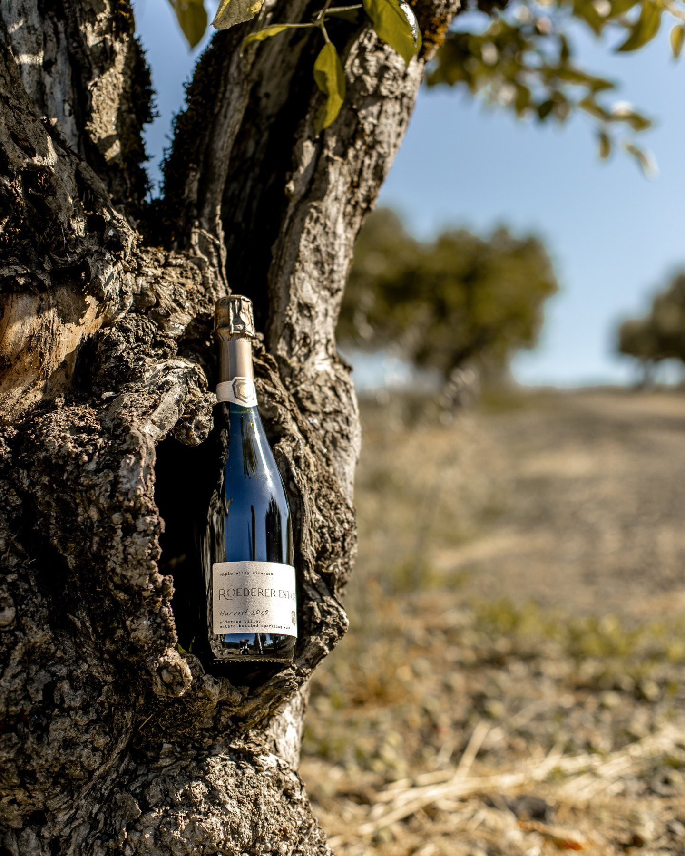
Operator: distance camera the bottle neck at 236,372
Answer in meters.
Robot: 0.871 meters.
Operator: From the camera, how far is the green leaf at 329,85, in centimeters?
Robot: 88.8 centimeters.
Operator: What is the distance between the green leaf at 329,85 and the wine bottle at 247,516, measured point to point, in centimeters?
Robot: 38.5 centimeters.
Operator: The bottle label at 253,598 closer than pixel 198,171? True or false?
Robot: True.
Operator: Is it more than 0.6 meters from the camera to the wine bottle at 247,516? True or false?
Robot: True.
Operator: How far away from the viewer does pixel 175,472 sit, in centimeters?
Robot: 88.2 centimeters.
